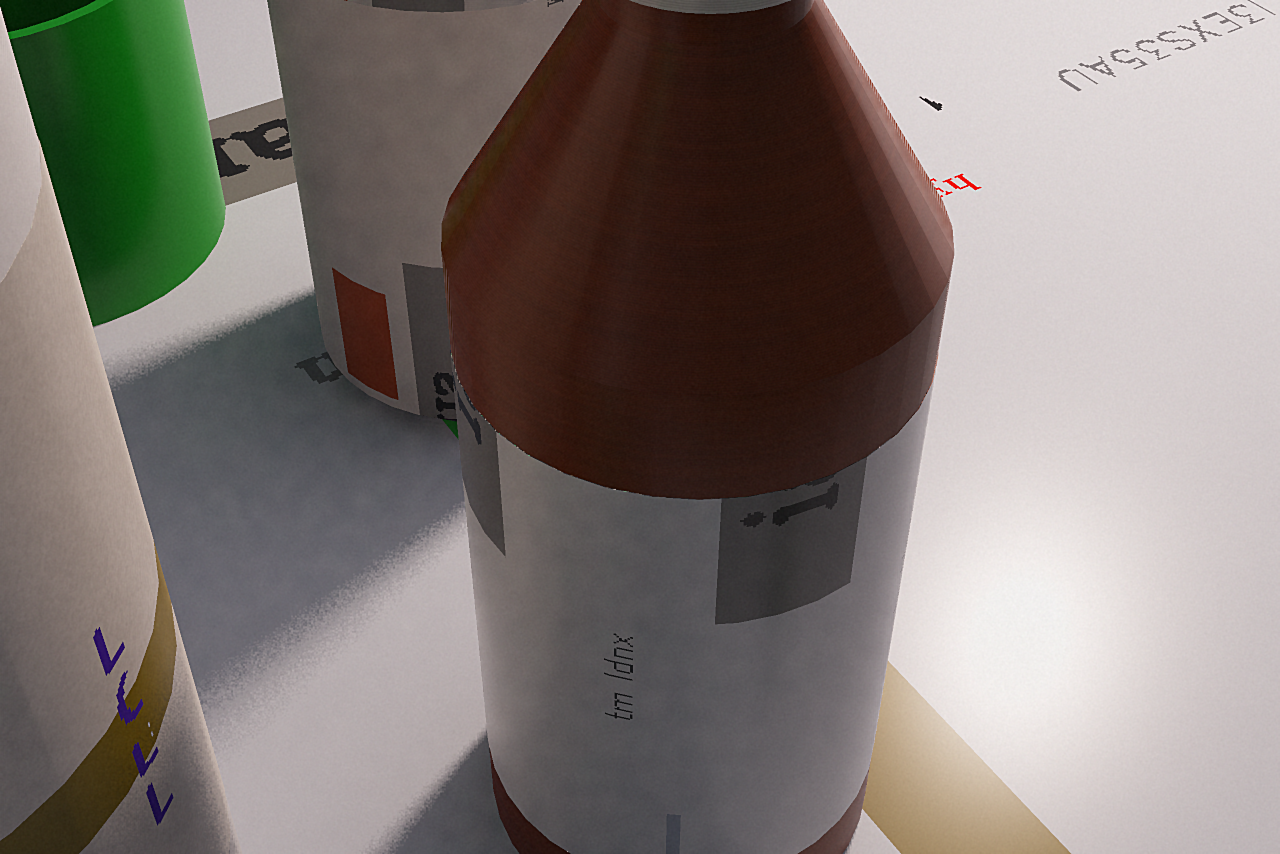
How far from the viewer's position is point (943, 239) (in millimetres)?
214

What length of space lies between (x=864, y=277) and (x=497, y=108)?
0.128m

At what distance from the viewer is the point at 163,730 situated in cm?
20.9

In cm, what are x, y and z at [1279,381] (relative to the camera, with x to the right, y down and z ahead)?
(14.5, -1.0, 38.0)

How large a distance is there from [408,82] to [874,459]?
132 millimetres

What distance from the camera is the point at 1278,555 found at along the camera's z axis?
1.120ft

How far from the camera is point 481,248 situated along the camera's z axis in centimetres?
20.8

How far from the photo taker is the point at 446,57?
0.984 feet

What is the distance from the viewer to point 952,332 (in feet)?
1.288

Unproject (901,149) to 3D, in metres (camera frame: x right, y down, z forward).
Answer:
(0.033, -0.035, 0.210)

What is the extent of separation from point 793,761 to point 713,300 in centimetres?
8.9

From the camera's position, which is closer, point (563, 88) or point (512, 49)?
point (563, 88)

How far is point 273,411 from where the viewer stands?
372 millimetres

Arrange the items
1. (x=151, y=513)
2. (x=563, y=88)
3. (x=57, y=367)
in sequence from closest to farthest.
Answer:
(x=57, y=367) → (x=563, y=88) → (x=151, y=513)

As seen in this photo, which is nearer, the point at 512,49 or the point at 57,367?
the point at 57,367

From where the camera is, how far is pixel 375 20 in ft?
0.974

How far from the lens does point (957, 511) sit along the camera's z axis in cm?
35.0

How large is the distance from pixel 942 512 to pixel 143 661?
194 mm

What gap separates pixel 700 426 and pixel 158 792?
82 millimetres

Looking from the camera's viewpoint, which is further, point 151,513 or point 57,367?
point 151,513

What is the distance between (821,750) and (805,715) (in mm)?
13

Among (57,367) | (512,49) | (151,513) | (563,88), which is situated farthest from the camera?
(151,513)

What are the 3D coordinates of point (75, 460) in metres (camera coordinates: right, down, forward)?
(-0.059, 0.004, 0.176)
